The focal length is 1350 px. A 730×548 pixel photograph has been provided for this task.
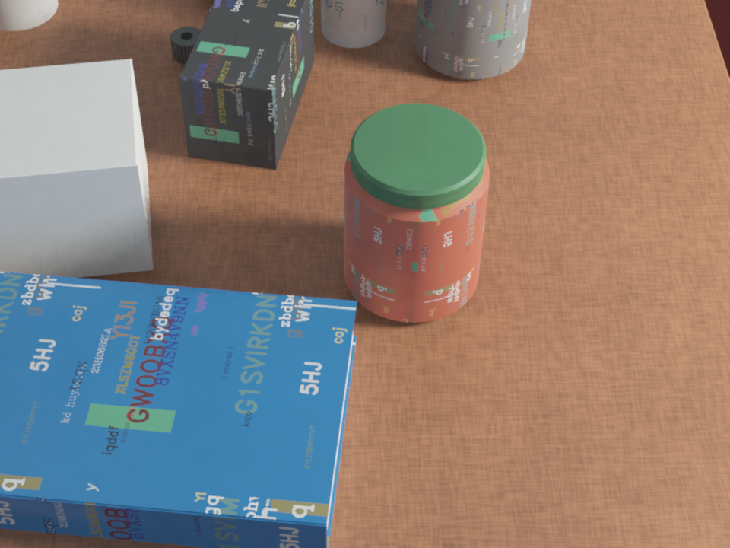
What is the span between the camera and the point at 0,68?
1.039 metres

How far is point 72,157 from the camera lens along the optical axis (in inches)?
32.75

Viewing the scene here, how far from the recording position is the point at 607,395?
835 mm

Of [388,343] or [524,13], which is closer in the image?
[388,343]

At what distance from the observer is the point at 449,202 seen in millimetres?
795

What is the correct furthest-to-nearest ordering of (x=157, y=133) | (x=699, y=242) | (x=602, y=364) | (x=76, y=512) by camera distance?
(x=157, y=133) > (x=699, y=242) > (x=602, y=364) > (x=76, y=512)

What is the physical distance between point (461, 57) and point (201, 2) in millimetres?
229

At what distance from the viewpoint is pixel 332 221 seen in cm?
93.3

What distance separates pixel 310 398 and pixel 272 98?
232mm

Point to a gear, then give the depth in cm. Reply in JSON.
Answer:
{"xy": [183, 43], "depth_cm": 103.3}

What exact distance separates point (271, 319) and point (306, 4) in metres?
0.273

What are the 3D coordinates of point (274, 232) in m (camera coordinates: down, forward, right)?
(-0.028, 0.925, -0.062)

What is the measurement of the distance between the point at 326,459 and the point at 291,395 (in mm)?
49

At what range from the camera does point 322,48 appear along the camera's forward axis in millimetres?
1060

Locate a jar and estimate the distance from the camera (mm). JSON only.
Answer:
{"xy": [414, 211], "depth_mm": 797}

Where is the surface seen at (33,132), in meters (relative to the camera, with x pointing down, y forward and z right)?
(-0.089, 0.847, -0.207)

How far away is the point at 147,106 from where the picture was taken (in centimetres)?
101.0

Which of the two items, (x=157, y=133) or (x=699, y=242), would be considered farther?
(x=157, y=133)

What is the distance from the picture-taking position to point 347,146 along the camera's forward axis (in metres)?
0.984
